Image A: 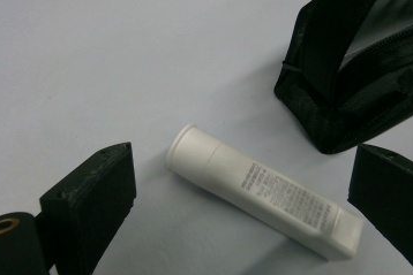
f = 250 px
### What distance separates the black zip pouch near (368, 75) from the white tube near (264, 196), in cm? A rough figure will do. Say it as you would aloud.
Seven centimetres.

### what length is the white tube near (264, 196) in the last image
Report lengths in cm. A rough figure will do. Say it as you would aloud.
Nine centimetres.

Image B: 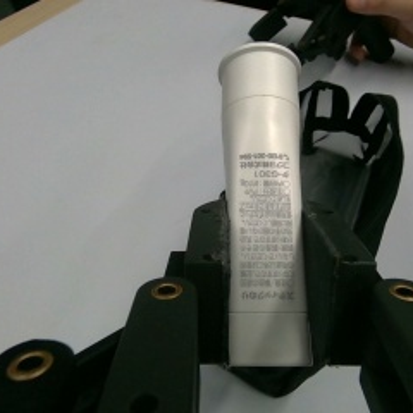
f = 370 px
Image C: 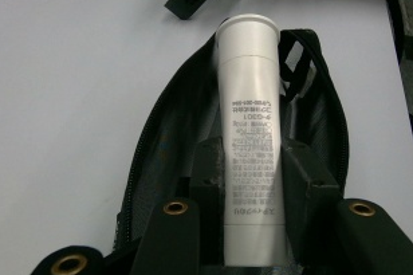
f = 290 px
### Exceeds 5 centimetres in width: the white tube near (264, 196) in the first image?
No.

